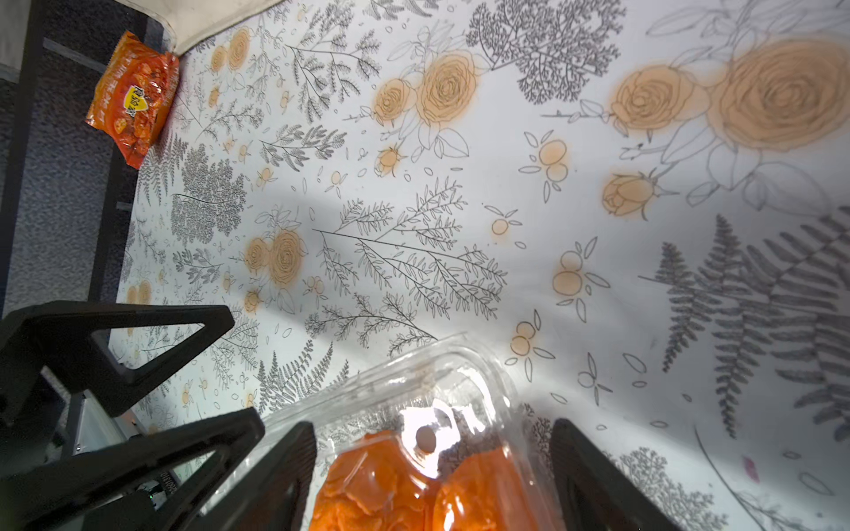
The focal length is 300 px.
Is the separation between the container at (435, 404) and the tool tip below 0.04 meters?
No.
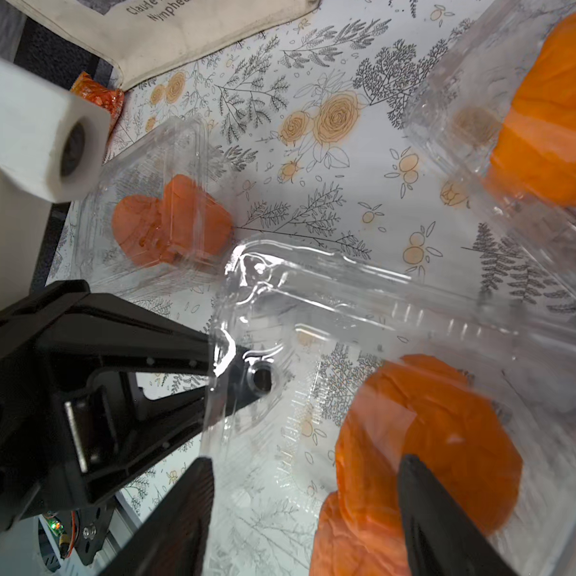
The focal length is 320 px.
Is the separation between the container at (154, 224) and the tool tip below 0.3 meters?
Yes.
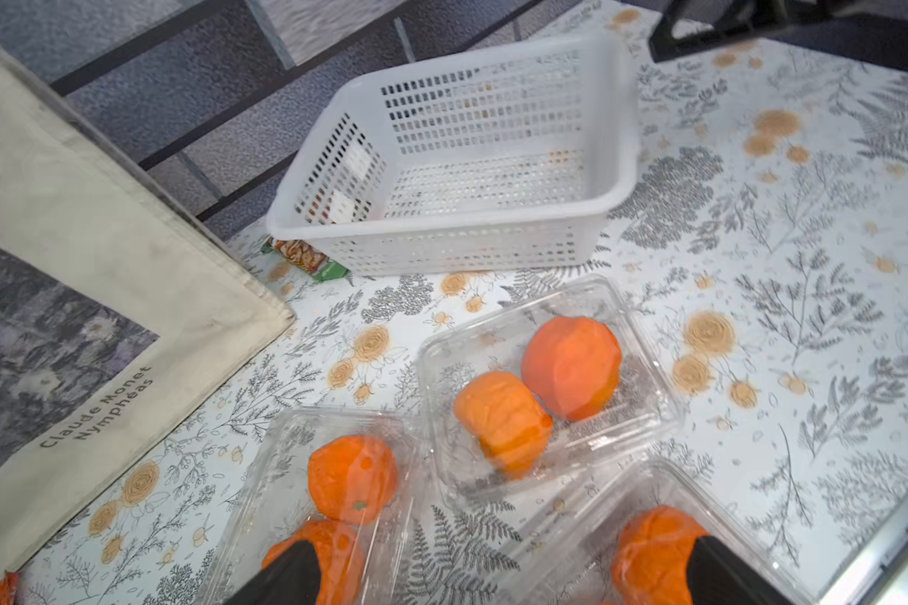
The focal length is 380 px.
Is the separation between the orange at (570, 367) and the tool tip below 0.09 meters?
No.
